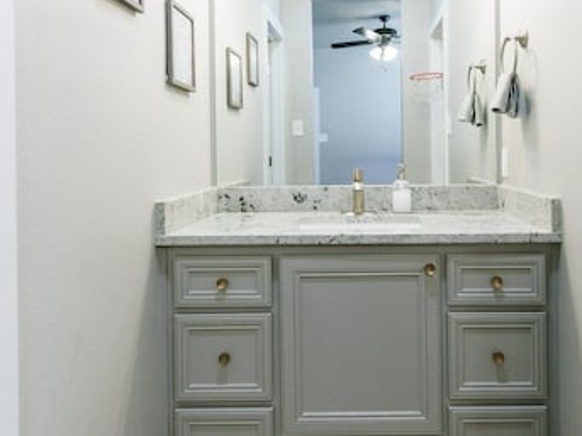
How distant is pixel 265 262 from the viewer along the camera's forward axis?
67.7 inches

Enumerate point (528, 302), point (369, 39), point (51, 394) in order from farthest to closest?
point (369, 39), point (528, 302), point (51, 394)

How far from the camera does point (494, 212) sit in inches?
83.3

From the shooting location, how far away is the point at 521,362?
168 cm

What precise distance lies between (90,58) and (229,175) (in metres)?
1.06

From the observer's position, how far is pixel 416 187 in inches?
87.2

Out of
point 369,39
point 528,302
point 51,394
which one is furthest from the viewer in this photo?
point 369,39

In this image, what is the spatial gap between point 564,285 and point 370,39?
119 centimetres

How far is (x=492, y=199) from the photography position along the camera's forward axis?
7.05 ft

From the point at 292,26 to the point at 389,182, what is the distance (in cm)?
73

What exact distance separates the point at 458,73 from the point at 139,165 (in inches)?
50.2

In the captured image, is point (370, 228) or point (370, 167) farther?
point (370, 167)

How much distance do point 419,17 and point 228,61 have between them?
2.52ft

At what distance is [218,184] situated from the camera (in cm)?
225

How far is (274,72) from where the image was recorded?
228 centimetres

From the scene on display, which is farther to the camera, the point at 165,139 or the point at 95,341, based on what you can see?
the point at 165,139

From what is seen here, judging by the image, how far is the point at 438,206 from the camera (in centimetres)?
220

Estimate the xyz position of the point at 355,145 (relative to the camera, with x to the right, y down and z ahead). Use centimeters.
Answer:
(26, -29, 226)

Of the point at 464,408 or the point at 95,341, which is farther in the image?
the point at 464,408

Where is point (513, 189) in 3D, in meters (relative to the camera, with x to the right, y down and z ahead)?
(0.78, -0.10, 1.96)

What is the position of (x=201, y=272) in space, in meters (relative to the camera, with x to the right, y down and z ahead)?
(-0.26, 0.15, 1.74)

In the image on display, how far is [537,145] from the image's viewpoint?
1.73m

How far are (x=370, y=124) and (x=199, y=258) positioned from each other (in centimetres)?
91
